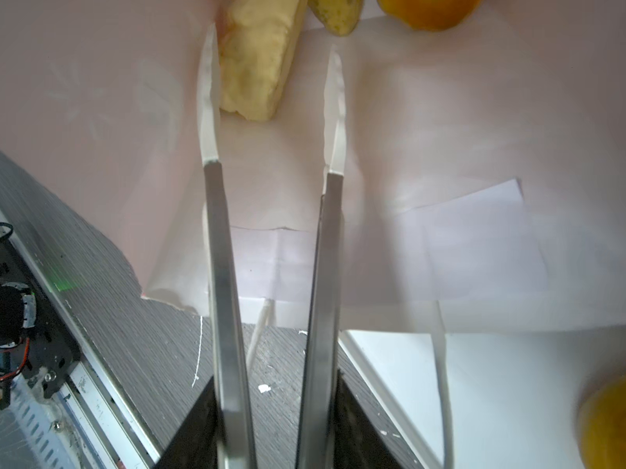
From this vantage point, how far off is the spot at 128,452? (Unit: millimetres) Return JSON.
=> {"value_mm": 237}
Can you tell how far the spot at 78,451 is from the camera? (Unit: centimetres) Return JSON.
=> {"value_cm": 24.1}
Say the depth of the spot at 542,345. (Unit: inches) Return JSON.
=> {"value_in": 7.9}
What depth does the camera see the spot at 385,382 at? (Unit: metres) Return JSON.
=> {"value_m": 0.212}
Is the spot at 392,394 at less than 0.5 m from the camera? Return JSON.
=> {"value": true}
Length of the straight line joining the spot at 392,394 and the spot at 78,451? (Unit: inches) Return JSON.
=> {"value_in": 12.7}
